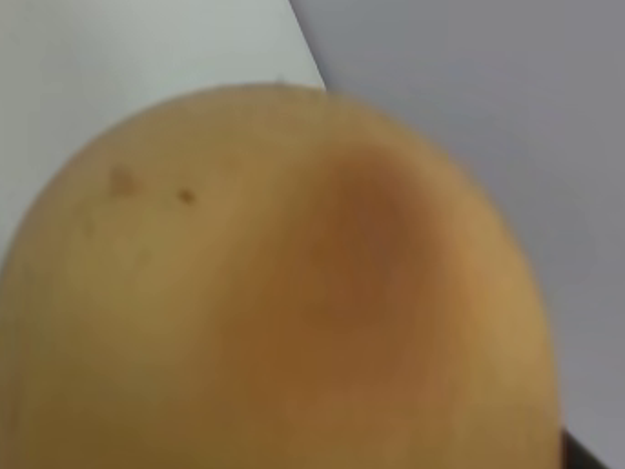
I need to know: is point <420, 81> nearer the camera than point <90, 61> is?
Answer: No.
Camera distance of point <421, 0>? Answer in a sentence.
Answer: The depth is 30.7 cm.
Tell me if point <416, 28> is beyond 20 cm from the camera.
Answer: Yes.
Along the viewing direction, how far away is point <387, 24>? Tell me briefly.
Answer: Close to 31.3 cm.
